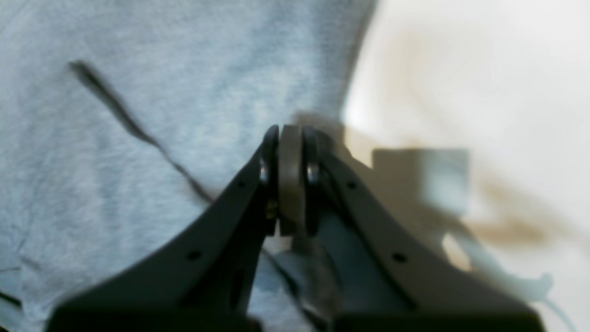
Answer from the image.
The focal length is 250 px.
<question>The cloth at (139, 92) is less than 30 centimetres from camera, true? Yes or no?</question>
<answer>yes</answer>
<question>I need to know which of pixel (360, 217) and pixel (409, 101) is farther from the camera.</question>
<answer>pixel (409, 101)</answer>
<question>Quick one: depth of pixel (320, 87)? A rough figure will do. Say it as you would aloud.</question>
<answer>twelve centimetres</answer>
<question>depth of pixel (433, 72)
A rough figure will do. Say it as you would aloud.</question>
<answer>eleven centimetres</answer>
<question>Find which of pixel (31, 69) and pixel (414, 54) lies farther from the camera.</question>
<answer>pixel (31, 69)</answer>
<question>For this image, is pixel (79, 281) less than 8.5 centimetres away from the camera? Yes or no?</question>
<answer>no</answer>
